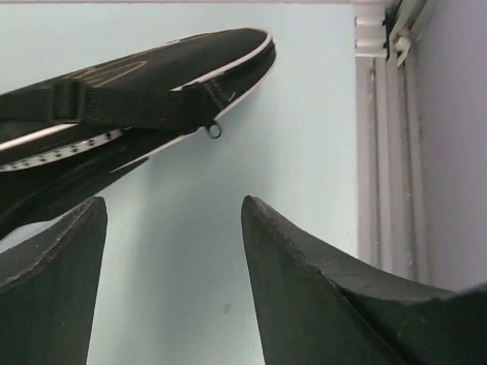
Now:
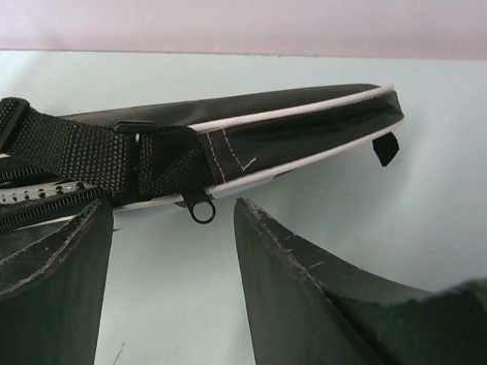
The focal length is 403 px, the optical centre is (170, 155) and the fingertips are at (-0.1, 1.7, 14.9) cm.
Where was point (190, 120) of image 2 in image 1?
[190, 76]
